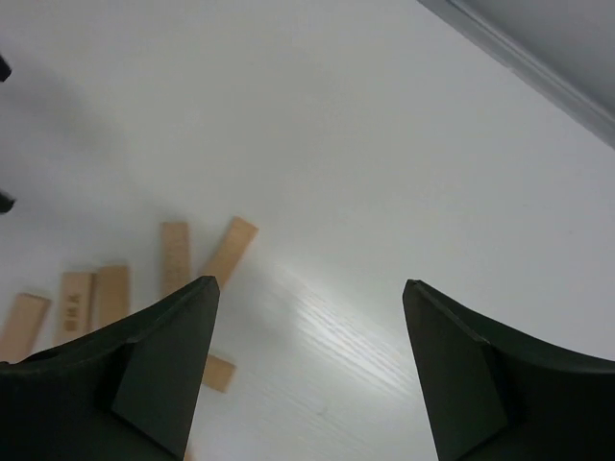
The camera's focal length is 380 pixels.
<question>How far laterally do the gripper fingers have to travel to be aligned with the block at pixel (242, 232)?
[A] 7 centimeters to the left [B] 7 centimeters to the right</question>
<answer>A</answer>
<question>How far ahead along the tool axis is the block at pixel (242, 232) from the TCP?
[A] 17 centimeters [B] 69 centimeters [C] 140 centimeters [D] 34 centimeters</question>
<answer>A</answer>
